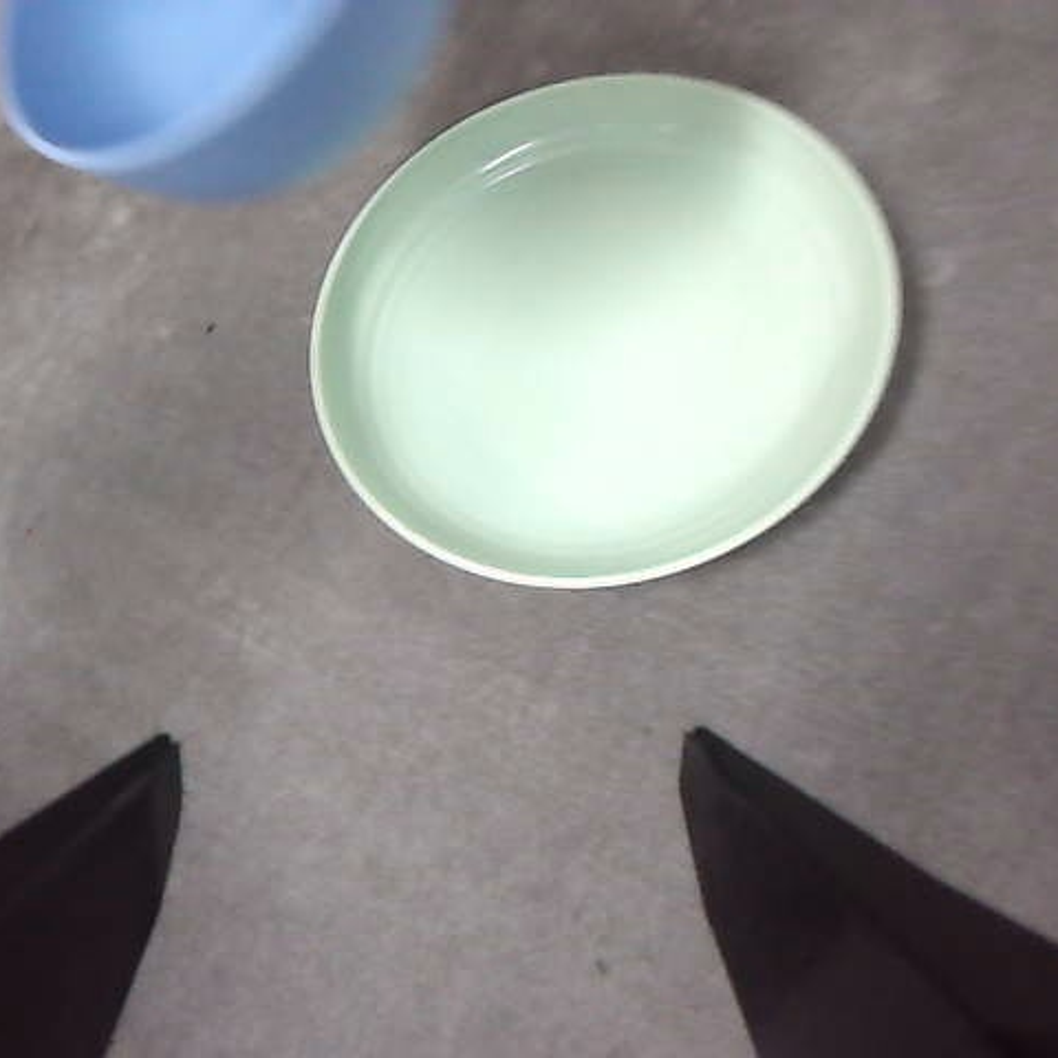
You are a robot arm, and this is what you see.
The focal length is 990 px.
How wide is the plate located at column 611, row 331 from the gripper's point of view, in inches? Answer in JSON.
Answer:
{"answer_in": 8}
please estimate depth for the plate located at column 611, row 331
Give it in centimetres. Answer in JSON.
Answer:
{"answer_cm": 37}
